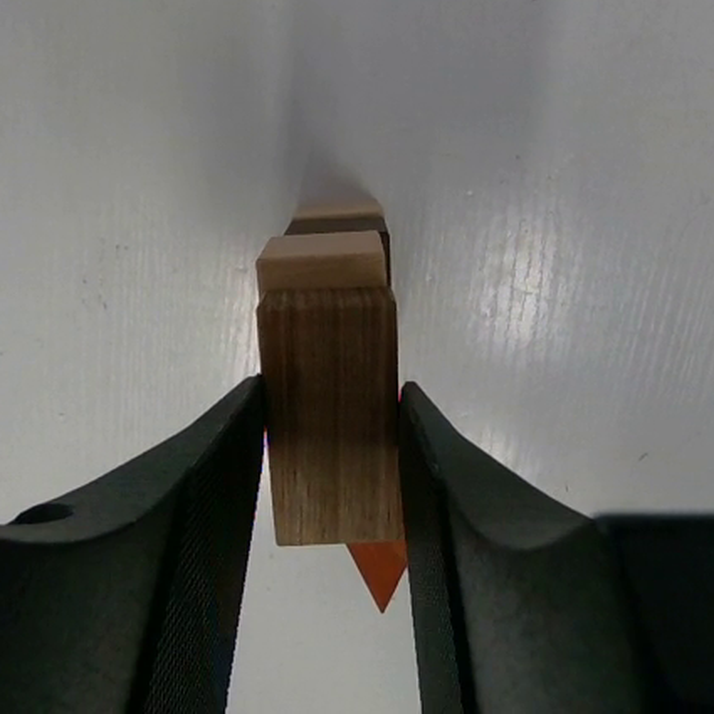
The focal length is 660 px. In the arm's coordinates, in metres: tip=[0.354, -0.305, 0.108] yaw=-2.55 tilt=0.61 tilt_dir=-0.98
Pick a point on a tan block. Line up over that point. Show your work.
Tan block: pixel (328, 345)
Going straight down, the gripper lands at: (329, 393)
Error right in the picture: about 0.000 m
Error up in the picture: about 0.013 m
Picture right, in the arm's axes = (cos(yaw), sin(yaw)) = (cos(-2.55), sin(-2.55)) = (-0.830, -0.558)
Picture up, in the arm's axes = (-sin(yaw), cos(yaw)) = (0.558, -0.830)
Move = error right * picture right + error up * picture up = 0.000 * (-0.830, -0.558) + 0.013 * (0.558, -0.830) = (0.007, -0.011) m
Goal = tip + move = (0.354, -0.305) + (0.007, -0.011) = (0.361, -0.316) m
Distance to move = sqrt(0.007^2 + (-0.011)^2) = 0.013 m
Lined up to begin with (within 0.02 m)? 0.013 < 0.02, so yes
